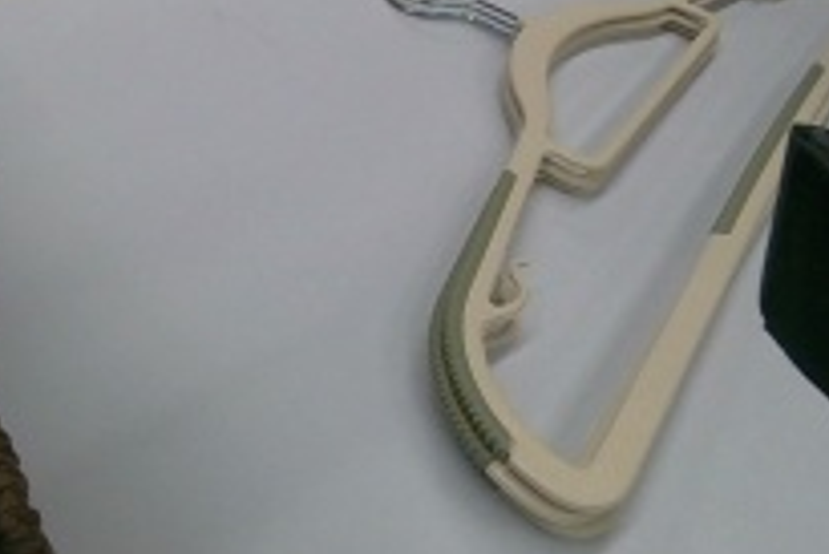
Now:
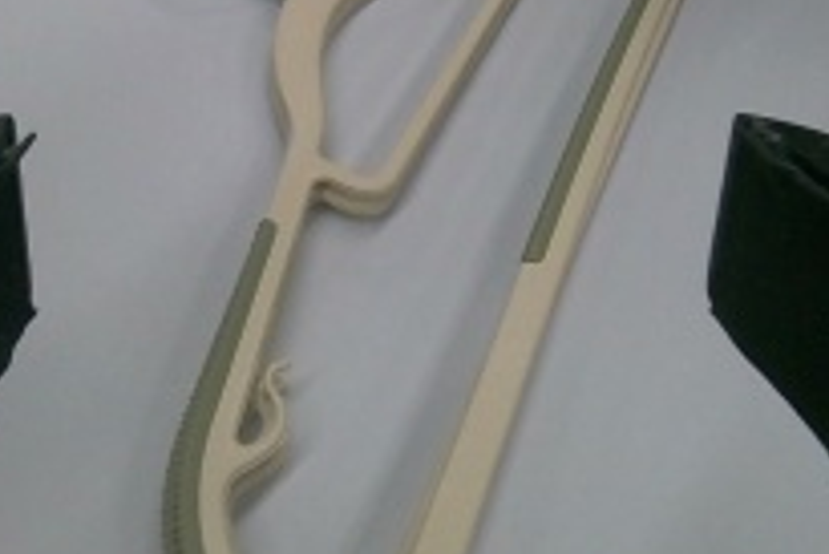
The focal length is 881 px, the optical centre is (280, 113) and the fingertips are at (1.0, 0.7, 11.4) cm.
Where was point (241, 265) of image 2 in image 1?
[487, 197]
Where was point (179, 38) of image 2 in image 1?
[426, 54]
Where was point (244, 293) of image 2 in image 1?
[492, 212]
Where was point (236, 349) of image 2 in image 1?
[487, 245]
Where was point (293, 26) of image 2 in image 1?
[524, 52]
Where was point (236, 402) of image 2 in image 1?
[489, 278]
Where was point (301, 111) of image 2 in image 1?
[532, 106]
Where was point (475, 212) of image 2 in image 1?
[671, 199]
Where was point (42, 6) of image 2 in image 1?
[321, 16]
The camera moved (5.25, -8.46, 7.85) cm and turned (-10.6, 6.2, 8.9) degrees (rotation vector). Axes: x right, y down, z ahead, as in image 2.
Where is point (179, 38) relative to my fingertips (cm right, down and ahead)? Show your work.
In image 1: (426, 54)
Lens distortion: small
With the camera's turn undone = (426, 54) rotated by (10.6, -6.2, -8.9) degrees = (309, -127)
Parallax in y = -127 - 38 = -165 px
Pixels from centre = -127 - 113 = -240 px
Depth = (focal length × move down - pixels from centre × move ahead) / parallax = (881 × (-8.46) - (-240) × 7.85) / (-165) = (-7453.26 - (-1884)) / (-165) = -5569.26 / (-165) = 33.8 cm
Right of the camera = (x - centre x) × depth / focal length = (179 - 280) × 33.8 / 881 = -3.9 cm
Down from the camera = (y - centre y) × depth / focal length = (38 - 113) × 33.8 / 881 = -2.9 cm
Offset = (right, down, depth) - fingertips = (-3.9, -2.9, 33.8) - (1.0, 0.7, 11.4) = (-4.9, -3.6, 22.4) cm
Between the fingers? no
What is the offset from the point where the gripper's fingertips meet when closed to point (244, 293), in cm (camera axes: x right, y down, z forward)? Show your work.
In image 1: (492, 212)
Lens distortion: small
With the camera's turn undone = (492, 212) rotated by (10.6, -6.2, -8.9) degrees = (393, 23)
Parallax in y = 23 - 293 = -270 px
Pixels from centre = 23 - 113 = -90 px
Depth = (focal length × move down - pixels from centre × move ahead) / parallax = (881 × (-8.46) - (-90) × 7.85) / (-270) = (-7453.26 - (-706.5)) / (-270) = -6746.76 / (-270) = 25.0 cm
Right of the camera = (x - centre x) × depth / focal length = (244 - 280) × 25.0 / 881 = -1.0 cm
Down from the camera = (y - centre y) × depth / focal length = (293 - 113) × 25.0 / 881 = 5.1 cm
Offset = (right, down, depth) - fingertips = (-1.0, 5.1, 25.0) - (1.0, 0.7, 11.4) = (-2.0, 4.4, 13.6) cm
Between the fingers? no
